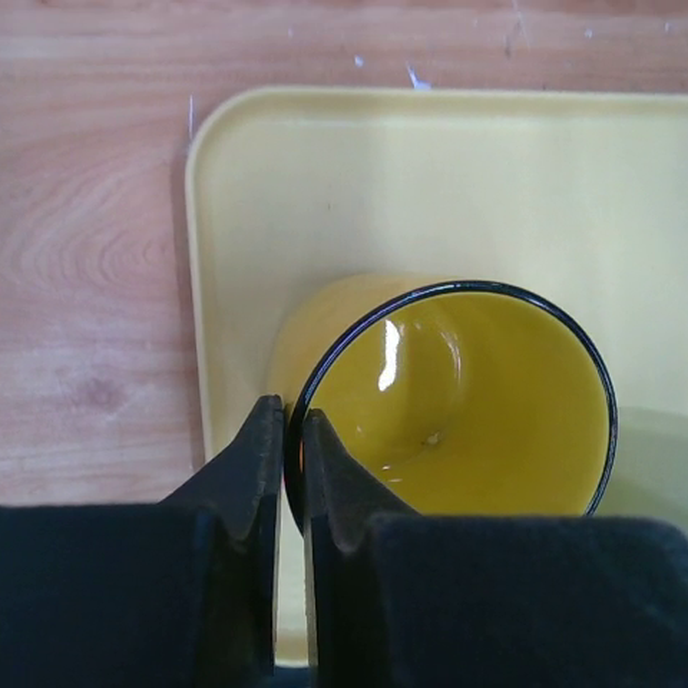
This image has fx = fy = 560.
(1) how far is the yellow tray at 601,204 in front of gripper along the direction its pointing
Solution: 4.9 inches
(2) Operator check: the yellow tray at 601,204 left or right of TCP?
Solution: right
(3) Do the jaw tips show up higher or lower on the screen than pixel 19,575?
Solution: higher
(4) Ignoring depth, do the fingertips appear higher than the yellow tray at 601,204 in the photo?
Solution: no
